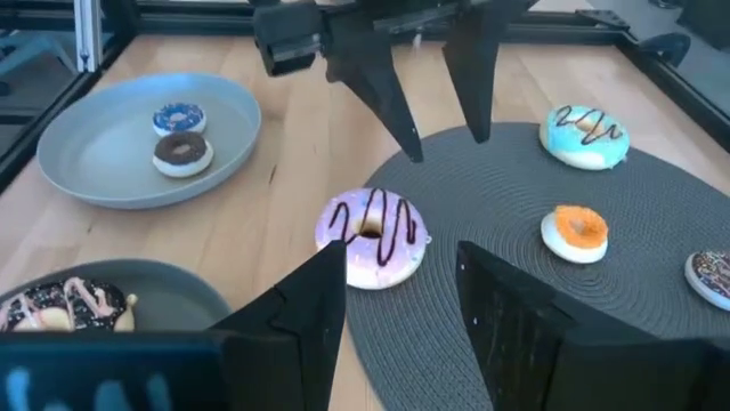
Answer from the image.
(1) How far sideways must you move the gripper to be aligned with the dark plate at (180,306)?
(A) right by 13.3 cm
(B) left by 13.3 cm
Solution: (B) left by 13.3 cm
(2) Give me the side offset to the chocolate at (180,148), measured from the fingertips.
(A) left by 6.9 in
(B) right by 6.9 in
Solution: (A) left by 6.9 in
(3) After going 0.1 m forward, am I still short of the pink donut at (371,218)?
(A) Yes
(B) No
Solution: (A) Yes
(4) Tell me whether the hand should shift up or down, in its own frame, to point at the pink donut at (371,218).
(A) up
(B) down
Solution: (B) down
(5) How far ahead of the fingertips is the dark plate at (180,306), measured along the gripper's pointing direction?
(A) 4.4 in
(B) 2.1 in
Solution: (A) 4.4 in
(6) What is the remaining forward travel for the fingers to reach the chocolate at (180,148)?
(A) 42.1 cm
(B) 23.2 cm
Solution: (B) 23.2 cm
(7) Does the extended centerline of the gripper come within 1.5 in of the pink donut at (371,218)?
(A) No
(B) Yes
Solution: (A) No
